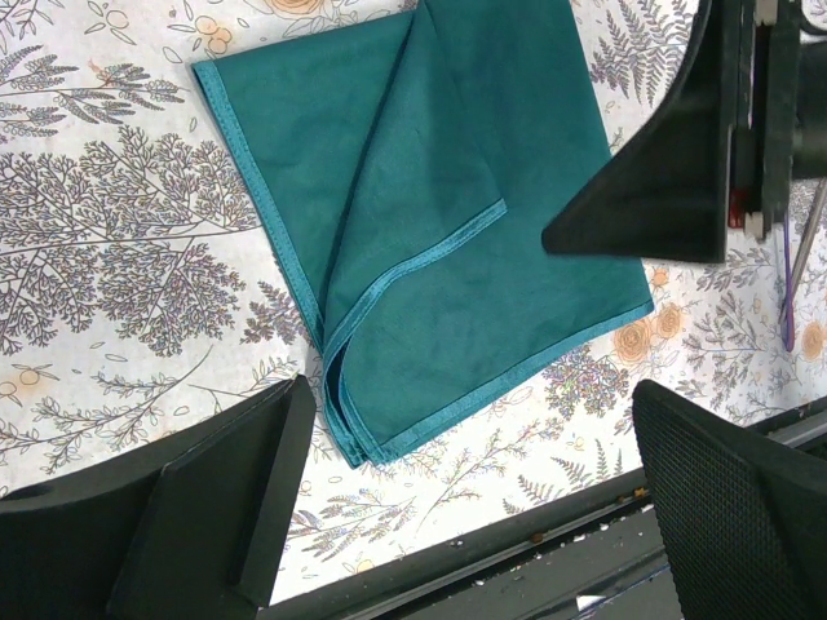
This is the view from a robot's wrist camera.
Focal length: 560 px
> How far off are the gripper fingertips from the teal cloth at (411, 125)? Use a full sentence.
Right now, the teal cloth at (411, 125) is 21.9 cm from the gripper tips.
